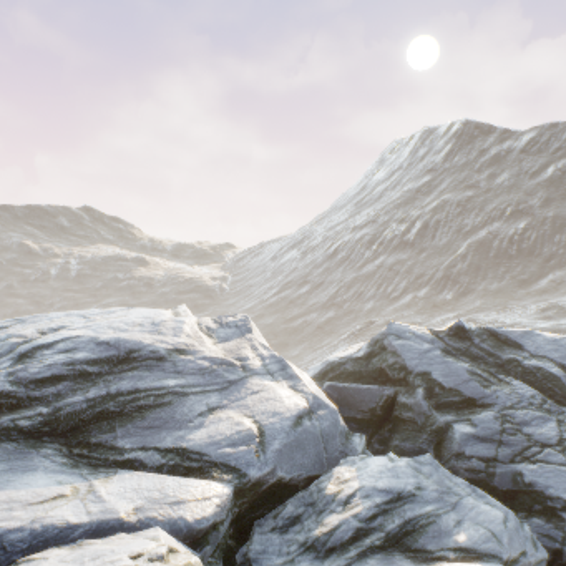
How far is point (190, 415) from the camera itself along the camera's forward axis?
50.7 feet

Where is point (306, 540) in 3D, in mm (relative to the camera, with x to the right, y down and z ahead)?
(551, 6391, 12551)

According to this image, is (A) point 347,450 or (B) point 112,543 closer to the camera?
(B) point 112,543

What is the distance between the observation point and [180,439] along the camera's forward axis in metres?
14.3

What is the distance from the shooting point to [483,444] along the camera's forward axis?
16751 mm

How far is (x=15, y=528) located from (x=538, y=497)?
45.2 feet

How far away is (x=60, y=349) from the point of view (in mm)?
17492

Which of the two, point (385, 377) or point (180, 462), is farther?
point (385, 377)

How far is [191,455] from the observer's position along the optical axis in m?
13.6

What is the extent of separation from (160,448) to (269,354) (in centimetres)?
643

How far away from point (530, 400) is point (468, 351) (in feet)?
11.2

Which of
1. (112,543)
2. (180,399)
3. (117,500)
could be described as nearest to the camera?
(112,543)

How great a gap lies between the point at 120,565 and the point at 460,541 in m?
8.01

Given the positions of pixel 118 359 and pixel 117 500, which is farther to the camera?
pixel 118 359

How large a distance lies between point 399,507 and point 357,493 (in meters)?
1.10

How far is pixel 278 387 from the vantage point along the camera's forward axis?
1733cm

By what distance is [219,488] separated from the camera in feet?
39.7

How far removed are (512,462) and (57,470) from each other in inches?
515

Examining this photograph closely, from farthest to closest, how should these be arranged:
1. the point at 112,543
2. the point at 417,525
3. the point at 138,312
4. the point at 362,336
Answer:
1. the point at 362,336
2. the point at 138,312
3. the point at 417,525
4. the point at 112,543

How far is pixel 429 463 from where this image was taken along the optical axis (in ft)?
50.2

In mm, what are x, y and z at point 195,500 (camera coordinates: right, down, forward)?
(-2012, 4983, 11492)

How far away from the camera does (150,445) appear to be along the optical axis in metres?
14.0

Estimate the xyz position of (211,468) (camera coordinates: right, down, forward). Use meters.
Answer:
(-1.86, 4.85, 13.16)
